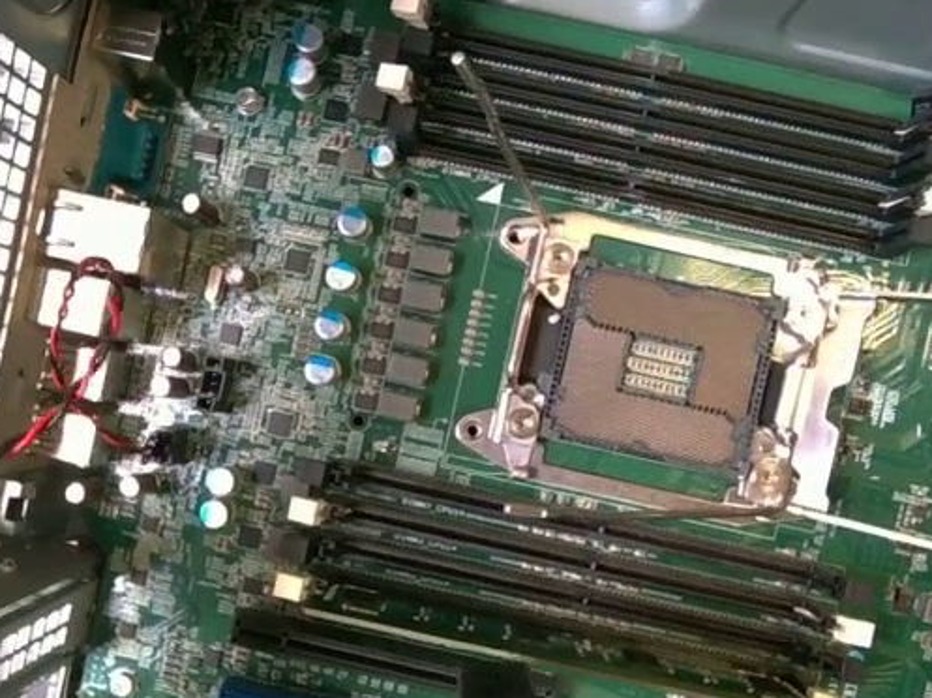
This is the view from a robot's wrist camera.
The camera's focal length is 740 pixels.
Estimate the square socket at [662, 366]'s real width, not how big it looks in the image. ~5.8 centimetres.
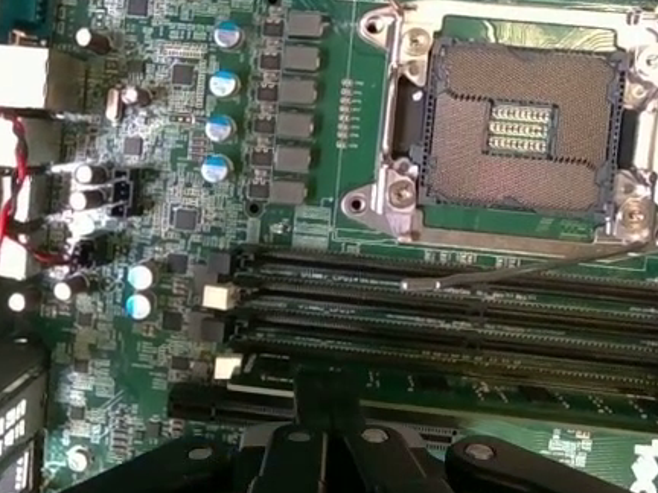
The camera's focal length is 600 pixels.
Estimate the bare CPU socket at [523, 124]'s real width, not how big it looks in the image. ~5.9 centimetres.
